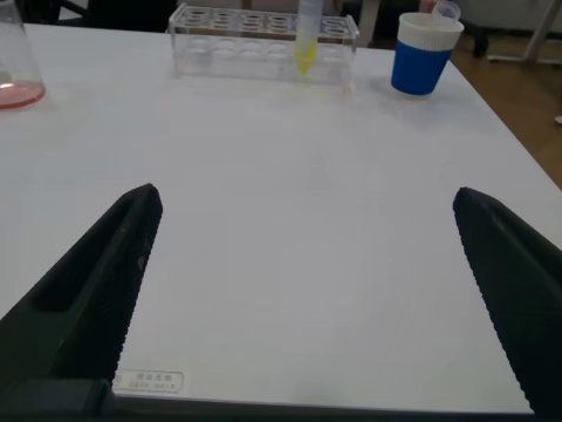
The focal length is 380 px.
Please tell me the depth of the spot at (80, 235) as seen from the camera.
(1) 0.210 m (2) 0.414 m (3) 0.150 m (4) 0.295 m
4
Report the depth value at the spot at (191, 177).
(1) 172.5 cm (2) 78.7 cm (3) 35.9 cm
3
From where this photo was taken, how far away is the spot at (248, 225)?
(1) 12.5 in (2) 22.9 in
1
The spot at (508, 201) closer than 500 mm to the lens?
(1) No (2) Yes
2
